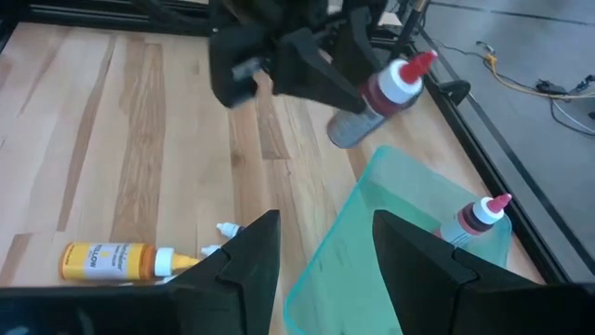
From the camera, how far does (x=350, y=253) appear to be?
37.0 centimetres

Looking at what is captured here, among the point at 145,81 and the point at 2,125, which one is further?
the point at 145,81

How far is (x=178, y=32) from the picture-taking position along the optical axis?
0.546 metres

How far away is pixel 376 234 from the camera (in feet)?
0.334

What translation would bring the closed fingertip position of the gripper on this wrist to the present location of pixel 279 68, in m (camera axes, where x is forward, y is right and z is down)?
(0.129, -0.025, -0.098)

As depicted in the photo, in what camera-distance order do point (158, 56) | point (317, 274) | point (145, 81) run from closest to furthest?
1. point (317, 274)
2. point (145, 81)
3. point (158, 56)

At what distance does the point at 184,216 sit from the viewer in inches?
13.92

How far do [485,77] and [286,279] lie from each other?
2.722m

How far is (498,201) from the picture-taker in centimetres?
32.2

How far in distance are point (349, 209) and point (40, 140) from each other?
1.315 feet

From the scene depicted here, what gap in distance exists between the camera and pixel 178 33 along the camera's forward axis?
54.7 cm

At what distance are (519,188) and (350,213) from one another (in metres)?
1.832

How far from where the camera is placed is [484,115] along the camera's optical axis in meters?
2.112

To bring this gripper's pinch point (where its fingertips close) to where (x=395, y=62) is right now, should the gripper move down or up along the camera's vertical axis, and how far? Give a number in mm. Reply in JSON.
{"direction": "up", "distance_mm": 92}

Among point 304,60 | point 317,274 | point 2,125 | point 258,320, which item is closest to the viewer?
point 258,320

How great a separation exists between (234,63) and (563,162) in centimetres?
253.7

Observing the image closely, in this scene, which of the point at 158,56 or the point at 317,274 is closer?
the point at 317,274

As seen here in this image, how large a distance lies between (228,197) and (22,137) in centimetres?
26.3

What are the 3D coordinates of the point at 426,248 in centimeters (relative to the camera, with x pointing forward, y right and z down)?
(7.4, 3.2, 2.0)

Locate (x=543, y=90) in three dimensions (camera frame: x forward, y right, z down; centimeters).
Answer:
(245.8, 202.1, -64.4)

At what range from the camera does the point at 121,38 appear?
0.513 metres

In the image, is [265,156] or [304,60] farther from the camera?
[265,156]

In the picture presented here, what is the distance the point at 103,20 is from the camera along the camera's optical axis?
1.674ft

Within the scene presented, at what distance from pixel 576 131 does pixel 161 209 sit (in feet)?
9.670

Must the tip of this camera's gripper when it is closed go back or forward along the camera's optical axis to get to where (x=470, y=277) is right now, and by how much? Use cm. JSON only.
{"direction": "back", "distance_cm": 4.9}

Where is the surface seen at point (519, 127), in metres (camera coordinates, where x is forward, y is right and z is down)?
(2.117, 1.567, -0.290)

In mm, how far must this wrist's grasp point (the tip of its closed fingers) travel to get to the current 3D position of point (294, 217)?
278
